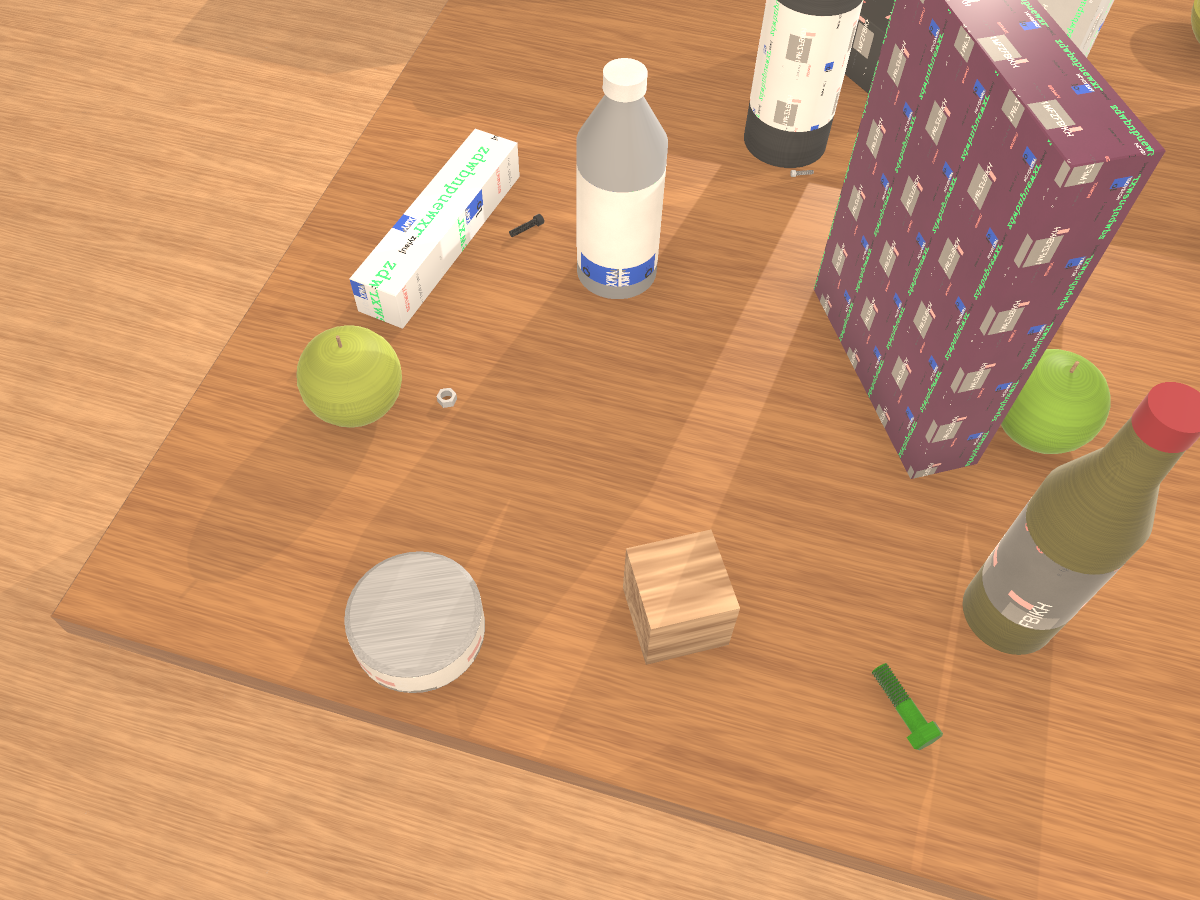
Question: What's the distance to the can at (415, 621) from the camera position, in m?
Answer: The depth of the can at (415, 621) is 0.622 m.

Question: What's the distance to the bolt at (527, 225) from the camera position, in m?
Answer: The depth of the bolt at (527, 225) is 0.855 m.

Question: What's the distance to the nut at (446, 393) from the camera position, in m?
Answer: The depth of the nut at (446, 393) is 0.759 m.

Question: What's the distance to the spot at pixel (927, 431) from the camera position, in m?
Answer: The depth of the spot at pixel (927, 431) is 0.687 m.

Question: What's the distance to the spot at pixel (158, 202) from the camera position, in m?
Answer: The depth of the spot at pixel (158, 202) is 1.956 m.

